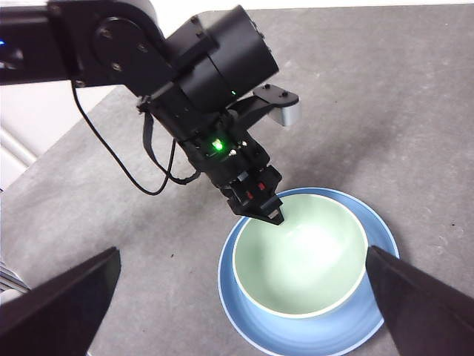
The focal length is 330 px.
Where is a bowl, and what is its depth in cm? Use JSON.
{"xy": [300, 267], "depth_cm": 37.4}
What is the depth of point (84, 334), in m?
0.100
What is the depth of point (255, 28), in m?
0.248
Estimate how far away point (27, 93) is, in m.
1.224
